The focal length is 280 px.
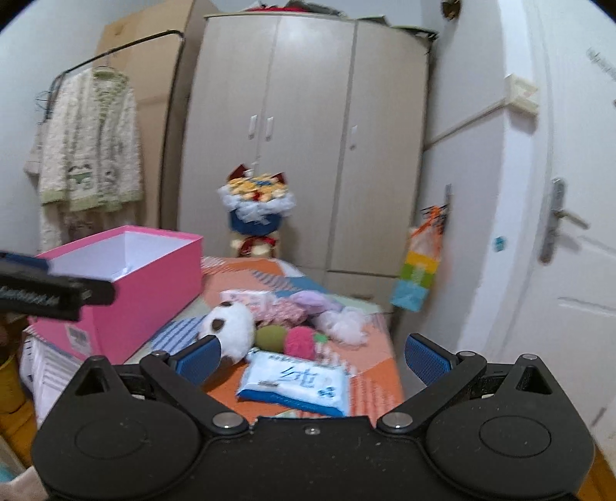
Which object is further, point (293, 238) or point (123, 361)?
point (293, 238)

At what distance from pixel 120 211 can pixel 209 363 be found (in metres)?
1.464

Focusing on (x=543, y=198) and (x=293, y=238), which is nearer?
(x=543, y=198)

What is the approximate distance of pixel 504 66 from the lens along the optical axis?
0.457 metres

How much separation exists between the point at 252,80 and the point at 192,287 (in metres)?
1.019

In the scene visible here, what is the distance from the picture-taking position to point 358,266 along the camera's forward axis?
4.265 feet

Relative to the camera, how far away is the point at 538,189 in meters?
0.532

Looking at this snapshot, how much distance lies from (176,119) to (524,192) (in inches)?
60.29

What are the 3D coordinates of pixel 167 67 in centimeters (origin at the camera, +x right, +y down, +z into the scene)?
(-74.7, -106.2, 106.9)

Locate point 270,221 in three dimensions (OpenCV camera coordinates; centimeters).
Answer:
(-14.5, -17.8, 100.0)

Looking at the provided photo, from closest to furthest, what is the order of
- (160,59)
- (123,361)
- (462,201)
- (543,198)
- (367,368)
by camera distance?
1. (123,361)
2. (367,368)
3. (543,198)
4. (462,201)
5. (160,59)

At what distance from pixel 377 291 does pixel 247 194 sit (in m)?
0.755

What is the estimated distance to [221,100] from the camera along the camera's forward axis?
1.054 m

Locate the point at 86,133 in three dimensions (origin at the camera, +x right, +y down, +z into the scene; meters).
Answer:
(-0.939, -0.577, 0.811)

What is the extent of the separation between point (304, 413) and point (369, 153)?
43.85 inches

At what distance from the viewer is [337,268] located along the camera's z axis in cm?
130.4

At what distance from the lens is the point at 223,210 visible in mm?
1206

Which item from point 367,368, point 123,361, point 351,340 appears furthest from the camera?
point 351,340

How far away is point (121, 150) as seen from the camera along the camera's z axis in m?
1.052

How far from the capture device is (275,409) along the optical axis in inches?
11.34

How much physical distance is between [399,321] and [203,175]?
1122 mm

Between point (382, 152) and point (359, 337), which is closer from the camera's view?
point (359, 337)

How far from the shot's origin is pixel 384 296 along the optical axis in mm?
1354
